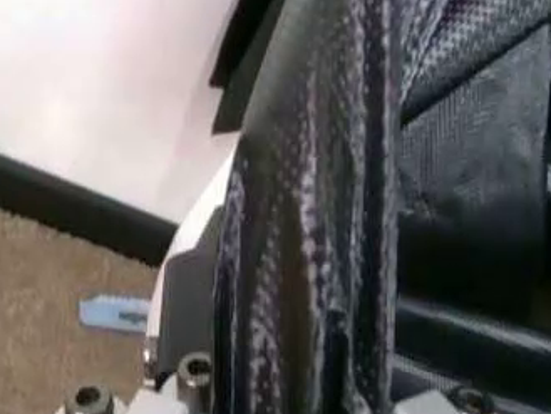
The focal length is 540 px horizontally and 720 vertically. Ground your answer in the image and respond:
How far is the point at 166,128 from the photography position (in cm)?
45.1

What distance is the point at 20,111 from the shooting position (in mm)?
418

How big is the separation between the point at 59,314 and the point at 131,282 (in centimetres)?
7.6

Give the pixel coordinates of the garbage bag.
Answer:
[308, 341]

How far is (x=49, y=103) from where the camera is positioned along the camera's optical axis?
1.368 ft

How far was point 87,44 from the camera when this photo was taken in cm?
38.9

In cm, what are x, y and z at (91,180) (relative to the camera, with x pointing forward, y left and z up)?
(47.6, 16.8, 1.8)

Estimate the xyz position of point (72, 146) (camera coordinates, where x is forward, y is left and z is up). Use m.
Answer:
(0.449, 0.174, 0.039)

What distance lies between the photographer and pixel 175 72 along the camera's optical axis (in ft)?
1.37

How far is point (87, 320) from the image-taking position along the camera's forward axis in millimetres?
474

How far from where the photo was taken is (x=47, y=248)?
18.84 inches

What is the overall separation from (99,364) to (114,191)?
0.12 meters

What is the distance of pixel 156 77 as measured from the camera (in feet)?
1.37
